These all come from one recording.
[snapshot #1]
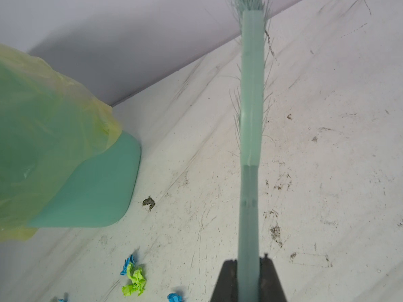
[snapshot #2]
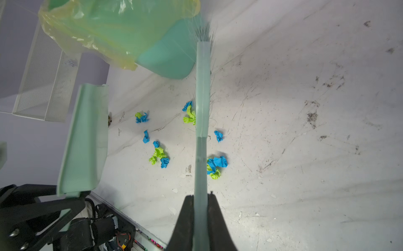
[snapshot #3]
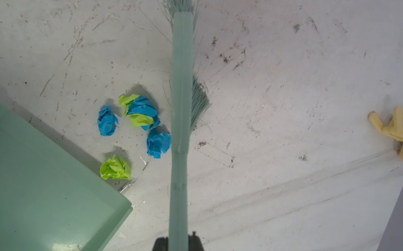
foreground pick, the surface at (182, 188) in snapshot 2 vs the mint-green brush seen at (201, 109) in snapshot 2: mint-green brush seen at (201, 109) in snapshot 2
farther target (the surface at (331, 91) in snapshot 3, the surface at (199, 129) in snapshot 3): surface at (331, 91) in snapshot 3
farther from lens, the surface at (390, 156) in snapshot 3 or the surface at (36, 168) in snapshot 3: surface at (390, 156) in snapshot 3
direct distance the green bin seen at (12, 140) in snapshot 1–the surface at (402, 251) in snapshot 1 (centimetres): 47.1
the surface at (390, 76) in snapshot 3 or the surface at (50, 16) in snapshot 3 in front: surface at (50, 16) in snapshot 3
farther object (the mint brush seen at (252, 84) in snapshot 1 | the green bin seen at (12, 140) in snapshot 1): green bin
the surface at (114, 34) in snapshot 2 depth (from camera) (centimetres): 23.5
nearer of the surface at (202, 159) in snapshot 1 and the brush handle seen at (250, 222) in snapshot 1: brush handle seen at (250, 222) in snapshot 1
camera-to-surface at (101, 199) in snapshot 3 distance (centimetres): 19.5
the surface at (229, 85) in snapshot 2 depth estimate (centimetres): 34.5
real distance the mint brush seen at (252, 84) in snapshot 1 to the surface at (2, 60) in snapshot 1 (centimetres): 38.0
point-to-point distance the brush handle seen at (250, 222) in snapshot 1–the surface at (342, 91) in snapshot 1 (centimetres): 31.8
